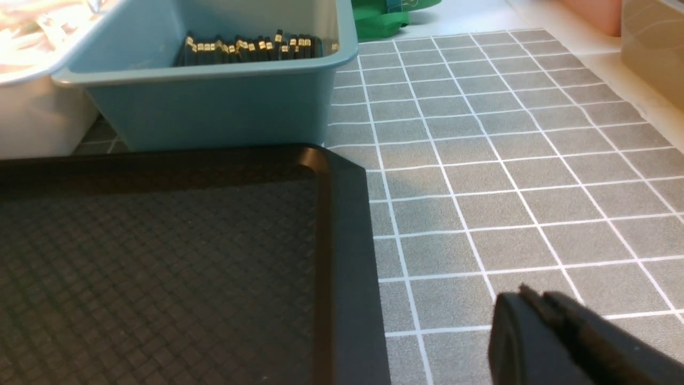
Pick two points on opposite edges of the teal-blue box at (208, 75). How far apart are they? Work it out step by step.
Physical size ≈ 20.2 cm
Opposite edges: (53, 75), (334, 75)
Apparent size = 334 − 53 = 281 px
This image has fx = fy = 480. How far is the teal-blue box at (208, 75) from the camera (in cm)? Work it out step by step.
Depth = focal length × physical size / apparent size = 480 × 20.2 / 281 = 34.5 cm
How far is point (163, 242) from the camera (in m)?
0.34
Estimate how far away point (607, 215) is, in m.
0.35
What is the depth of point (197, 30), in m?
0.60
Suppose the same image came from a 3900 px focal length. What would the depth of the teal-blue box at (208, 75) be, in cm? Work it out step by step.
Depth = focal length × physical size / apparent size = 3900 × 20.2 / 281 = 280.4 cm
